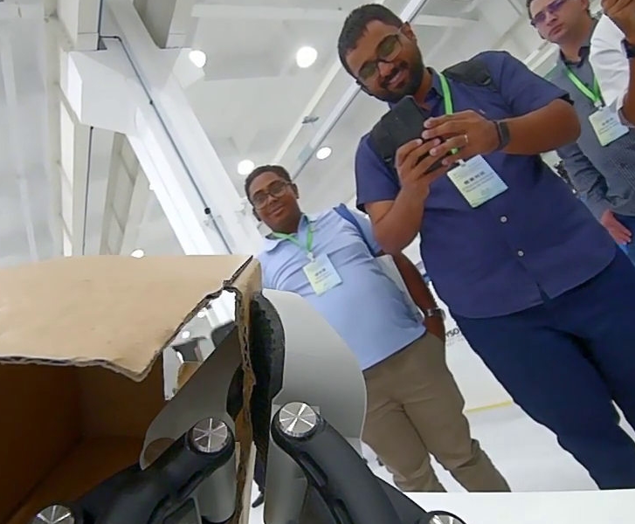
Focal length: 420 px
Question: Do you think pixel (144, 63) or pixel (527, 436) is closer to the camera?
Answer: It's pixel (527, 436).

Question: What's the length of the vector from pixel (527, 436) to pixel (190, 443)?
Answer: I get 2.77 m.

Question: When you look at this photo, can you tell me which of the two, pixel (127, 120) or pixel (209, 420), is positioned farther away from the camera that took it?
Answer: My answer is pixel (127, 120).

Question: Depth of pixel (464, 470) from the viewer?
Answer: It's 1.31 m away.

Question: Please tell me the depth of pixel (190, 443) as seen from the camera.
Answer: 0.08 m.

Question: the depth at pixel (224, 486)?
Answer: 0.08 m.

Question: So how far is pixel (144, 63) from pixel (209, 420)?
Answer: They're about 3.68 m apart.

